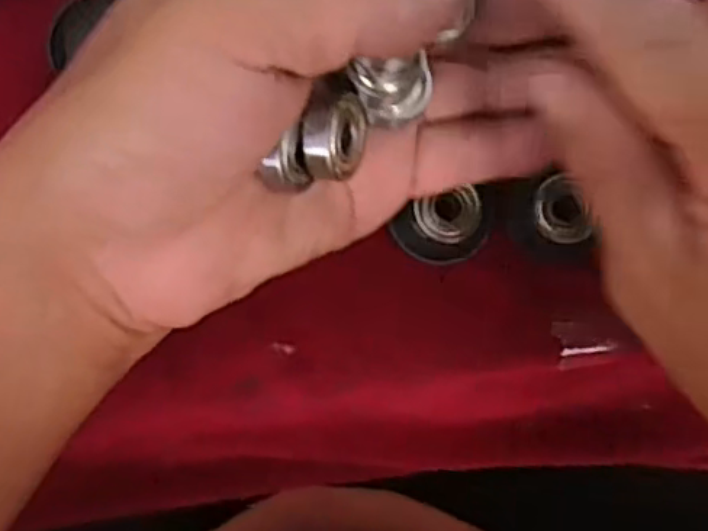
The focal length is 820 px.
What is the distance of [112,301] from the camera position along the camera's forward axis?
0.180 m

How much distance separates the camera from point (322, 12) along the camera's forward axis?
6.45 inches

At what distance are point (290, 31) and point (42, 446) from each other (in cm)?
11.7

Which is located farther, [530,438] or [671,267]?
[530,438]

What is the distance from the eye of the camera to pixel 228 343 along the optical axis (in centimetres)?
24.1

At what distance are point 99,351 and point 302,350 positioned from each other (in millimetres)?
74

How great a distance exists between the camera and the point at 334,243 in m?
0.207

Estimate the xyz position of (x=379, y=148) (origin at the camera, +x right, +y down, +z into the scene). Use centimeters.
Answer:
(0.7, -3.0, 20.8)

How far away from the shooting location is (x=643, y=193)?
0.176 metres

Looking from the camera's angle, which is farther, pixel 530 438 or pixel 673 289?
pixel 530 438

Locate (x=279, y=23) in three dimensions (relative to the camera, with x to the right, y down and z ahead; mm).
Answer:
(-15, -48, 160)

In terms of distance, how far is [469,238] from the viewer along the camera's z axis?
0.815ft

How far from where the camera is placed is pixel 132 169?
162 millimetres

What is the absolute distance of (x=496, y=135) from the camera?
0.701 feet

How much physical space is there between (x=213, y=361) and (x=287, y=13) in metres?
0.116

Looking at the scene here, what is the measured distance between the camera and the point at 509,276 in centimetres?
25.3

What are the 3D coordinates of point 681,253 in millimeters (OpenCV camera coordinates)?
(69, -3, 171)

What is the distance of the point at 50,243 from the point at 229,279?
4.0 centimetres

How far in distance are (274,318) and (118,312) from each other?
67 mm

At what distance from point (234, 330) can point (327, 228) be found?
0.054m
